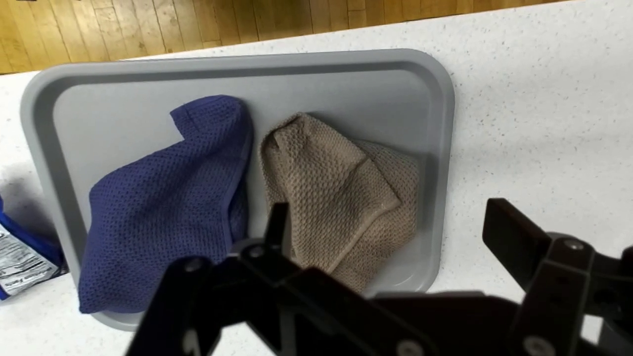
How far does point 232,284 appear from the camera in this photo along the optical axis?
0.106 meters

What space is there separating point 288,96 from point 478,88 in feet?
0.659

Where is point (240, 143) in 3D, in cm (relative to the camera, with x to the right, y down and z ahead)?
(-7.8, -3.0, 35.5)

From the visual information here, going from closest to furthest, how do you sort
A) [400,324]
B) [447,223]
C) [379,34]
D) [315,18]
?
[400,324]
[379,34]
[447,223]
[315,18]

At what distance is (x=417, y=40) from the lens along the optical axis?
14.09 inches

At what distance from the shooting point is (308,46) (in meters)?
0.350

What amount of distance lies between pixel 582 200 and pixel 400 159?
0.257 meters

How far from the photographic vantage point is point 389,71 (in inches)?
14.33

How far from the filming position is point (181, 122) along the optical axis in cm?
35.7

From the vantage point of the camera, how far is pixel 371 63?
34.9cm

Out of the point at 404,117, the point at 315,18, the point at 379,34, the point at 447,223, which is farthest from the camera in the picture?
the point at 315,18

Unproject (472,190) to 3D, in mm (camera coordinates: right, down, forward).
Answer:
(178, 19, 422)

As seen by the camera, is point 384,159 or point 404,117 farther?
point 404,117

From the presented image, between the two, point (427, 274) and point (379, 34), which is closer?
point (379, 34)

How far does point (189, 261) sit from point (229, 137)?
244 millimetres

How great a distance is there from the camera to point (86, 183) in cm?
37.5

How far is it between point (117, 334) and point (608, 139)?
0.628 metres

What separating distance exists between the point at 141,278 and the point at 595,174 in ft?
1.717

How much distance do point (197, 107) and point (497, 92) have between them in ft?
1.019

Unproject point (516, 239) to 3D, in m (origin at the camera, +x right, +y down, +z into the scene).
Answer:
(0.073, 0.024, 0.135)

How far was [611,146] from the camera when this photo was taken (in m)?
0.419

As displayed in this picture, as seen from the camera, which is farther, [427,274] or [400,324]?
[427,274]

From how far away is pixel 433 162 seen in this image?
15.45 inches
